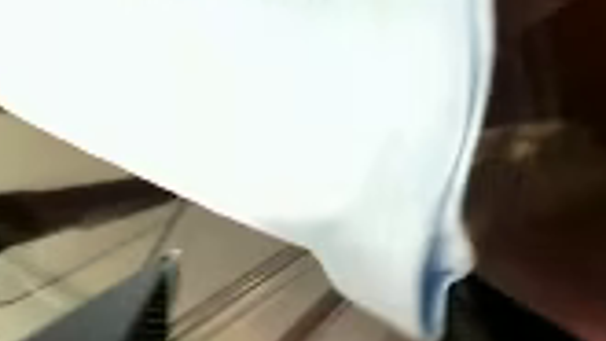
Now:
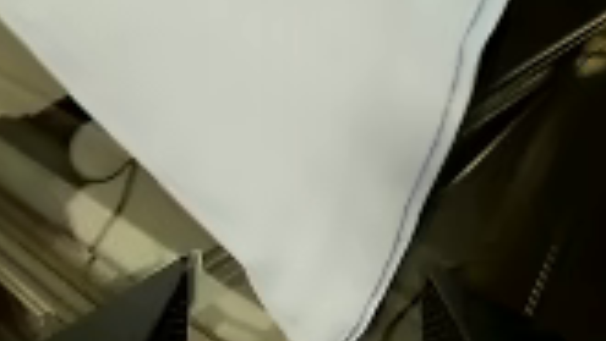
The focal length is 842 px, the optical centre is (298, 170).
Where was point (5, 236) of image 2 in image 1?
out of view
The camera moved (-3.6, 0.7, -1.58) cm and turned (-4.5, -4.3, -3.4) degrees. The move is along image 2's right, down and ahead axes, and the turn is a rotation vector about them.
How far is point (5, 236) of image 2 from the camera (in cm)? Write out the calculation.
Same point in image 1: out of view, so can't triangulate
Depth ≈ 59.4 cm
